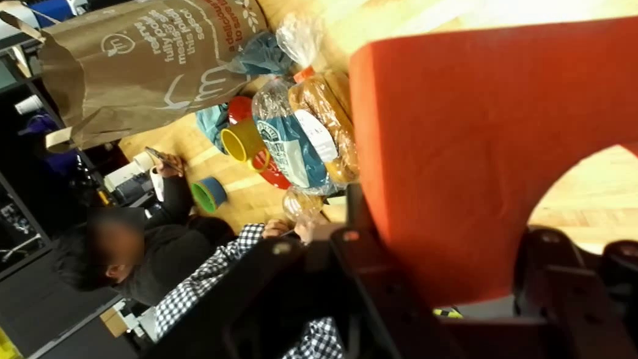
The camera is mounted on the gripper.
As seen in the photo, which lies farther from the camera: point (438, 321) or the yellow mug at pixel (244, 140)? the yellow mug at pixel (244, 140)
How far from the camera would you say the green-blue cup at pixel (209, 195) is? 155.0 cm
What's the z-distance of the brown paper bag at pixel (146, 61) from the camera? 73.2 cm
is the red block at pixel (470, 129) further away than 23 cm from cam nope
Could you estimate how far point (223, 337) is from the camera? 8.8 cm
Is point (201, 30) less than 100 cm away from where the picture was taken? yep
